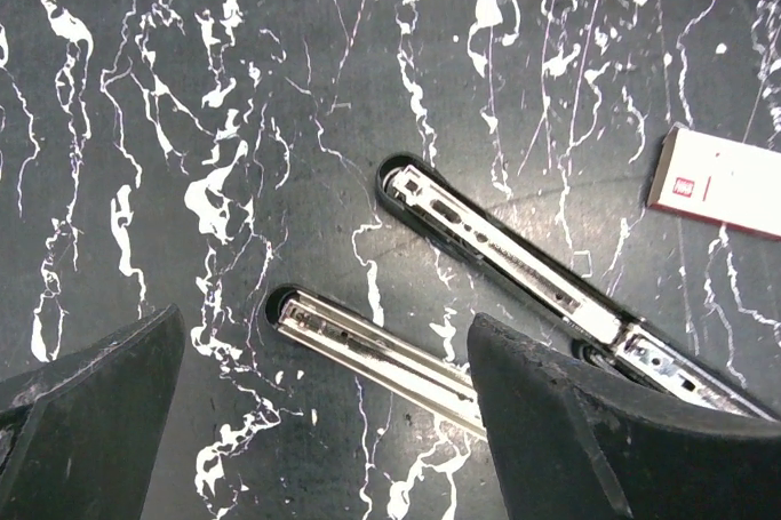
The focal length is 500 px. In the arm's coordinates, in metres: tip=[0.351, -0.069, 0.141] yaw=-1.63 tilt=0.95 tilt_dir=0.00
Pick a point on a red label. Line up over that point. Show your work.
Red label: at (683, 188)
Spot straight below the gripper: (342, 311)
Offset right in the picture ≈ 0.171 m
Offset up in the picture ≈ 0.061 m
Picture right, in the arm's axes = (cos(yaw), sin(yaw)) = (cos(-1.63), sin(-1.63)) = (-0.059, -0.998)
Picture up, in the arm's axes = (-sin(yaw), cos(yaw)) = (0.998, -0.059)
Move = offset right × picture right + offset up × picture up = 0.171 × (-0.059, -0.998) + 0.061 × (0.998, -0.059) = (0.051, -0.174) m
Goal = tip + move = (0.351, -0.069) + (0.051, -0.174) = (0.402, -0.243) m
Distance to move = √(0.051² + (-0.174)²) = 0.181 m
Lined up already (within 0.02 m)? 0.181 ≥ 0.02, so no
